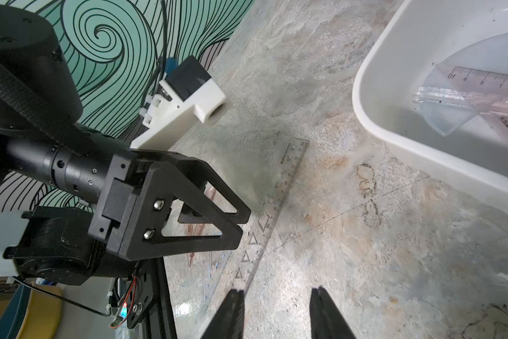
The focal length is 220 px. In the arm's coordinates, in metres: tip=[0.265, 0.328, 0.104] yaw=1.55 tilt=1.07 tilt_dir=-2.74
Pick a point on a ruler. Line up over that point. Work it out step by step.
Ruler: pixel (233, 266)
Spot straight below the gripper: (353, 297)
Error right in the picture ≈ -0.136 m
Error up in the picture ≈ 0.028 m
Picture right, in the arm's axes = (cos(yaw), sin(yaw)) = (cos(1.55), sin(1.55)) = (0.021, 1.000)
Picture up, in the arm's axes = (-sin(yaw), cos(yaw)) = (-1.000, 0.021)
Move = error right × picture right + error up × picture up = -0.136 × (0.021, 1.000) + 0.028 × (-1.000, 0.021) = (-0.031, -0.135) m
Goal = tip + move = (0.265, 0.328) + (-0.031, -0.135) = (0.234, 0.193) m
Length of the move = √((-0.031)² + (-0.135)²) = 0.139 m
Lined up to begin with (within 0.02 m)? 0.139 ≥ 0.02, so no
